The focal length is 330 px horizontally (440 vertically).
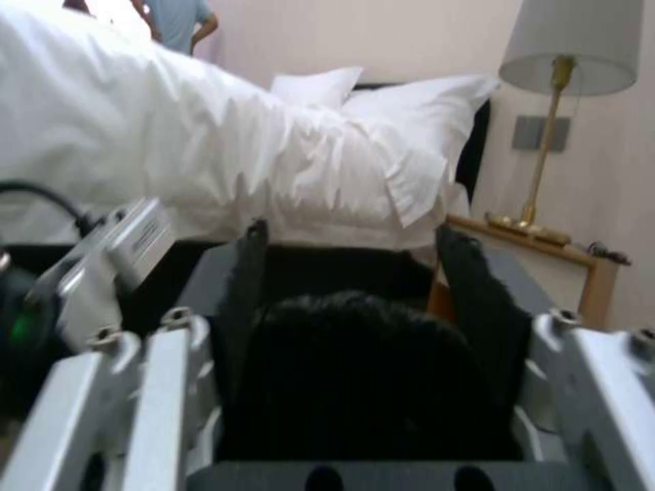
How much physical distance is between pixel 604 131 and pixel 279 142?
3.662 feet

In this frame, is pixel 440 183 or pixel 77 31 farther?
pixel 440 183

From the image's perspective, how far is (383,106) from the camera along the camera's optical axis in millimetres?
1433

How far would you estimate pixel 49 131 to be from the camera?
42.0 centimetres

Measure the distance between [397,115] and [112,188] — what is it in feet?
3.572

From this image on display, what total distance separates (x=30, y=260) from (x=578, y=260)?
3.481ft

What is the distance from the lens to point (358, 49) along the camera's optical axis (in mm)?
1860

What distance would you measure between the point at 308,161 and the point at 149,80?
32.7 cm

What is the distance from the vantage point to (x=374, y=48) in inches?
70.08

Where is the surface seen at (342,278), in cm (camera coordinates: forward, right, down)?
(93.0, 4.2, 6.7)

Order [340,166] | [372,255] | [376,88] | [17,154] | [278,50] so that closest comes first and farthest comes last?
[17,154] → [340,166] → [372,255] → [376,88] → [278,50]

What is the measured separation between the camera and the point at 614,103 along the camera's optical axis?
3.539 ft

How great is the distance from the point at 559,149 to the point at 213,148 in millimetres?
1209

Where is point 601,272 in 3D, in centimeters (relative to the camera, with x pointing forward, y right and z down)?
(81.1, 67.8, 4.8)

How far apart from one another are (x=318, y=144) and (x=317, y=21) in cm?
160.6

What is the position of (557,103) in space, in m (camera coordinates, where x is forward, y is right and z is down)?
(0.970, 0.679, -0.319)

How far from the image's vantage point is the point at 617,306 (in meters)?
1.029

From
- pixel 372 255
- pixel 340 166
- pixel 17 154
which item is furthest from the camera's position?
pixel 372 255

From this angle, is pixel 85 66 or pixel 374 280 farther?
pixel 374 280

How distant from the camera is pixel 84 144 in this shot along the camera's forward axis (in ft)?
1.451

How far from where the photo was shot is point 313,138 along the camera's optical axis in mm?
747

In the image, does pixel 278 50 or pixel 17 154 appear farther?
pixel 278 50

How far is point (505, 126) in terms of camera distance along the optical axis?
131.3 cm
